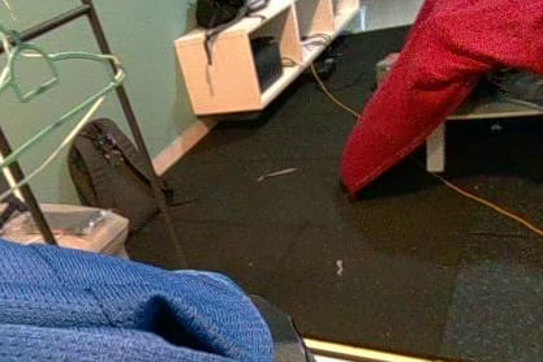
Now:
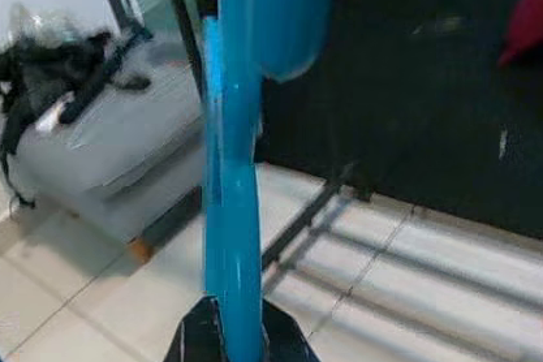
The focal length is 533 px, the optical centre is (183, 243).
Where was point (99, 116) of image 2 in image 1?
out of view
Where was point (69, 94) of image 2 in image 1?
out of view
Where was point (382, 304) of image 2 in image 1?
out of view
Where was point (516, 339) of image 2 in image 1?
out of view
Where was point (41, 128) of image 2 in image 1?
out of view
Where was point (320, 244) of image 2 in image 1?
out of view
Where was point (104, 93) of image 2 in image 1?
out of view
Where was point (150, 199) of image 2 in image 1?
hidden
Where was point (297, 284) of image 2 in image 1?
out of view
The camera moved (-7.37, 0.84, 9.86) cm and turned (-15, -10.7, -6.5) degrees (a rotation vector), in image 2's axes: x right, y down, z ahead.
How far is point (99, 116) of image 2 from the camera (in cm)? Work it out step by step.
Same point in image 1: out of view, so can't triangulate
Depth: about 107.7 cm
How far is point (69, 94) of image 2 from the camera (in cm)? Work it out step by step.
Same point in image 1: out of view, so can't triangulate
Depth: about 113.5 cm
